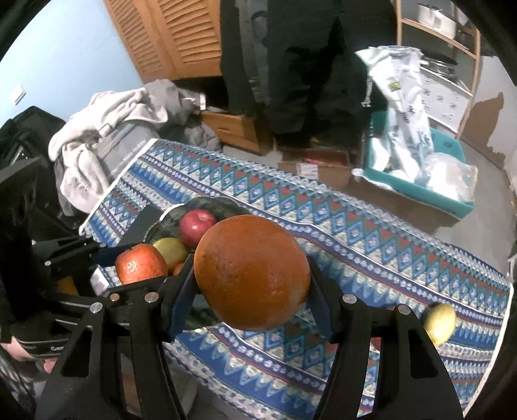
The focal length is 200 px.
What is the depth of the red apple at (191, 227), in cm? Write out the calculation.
Real size ≈ 7.2 cm
Edge pixels: (181, 241), (207, 210)
Size in the image = √((207 - 181)² + (241 - 210)²) = 40 px
Depth = focal length · real size / size in the image = 200 · 7.2 / 40 = 36.0 cm
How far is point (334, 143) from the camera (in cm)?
72.8
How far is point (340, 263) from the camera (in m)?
0.28
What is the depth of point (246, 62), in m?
0.46
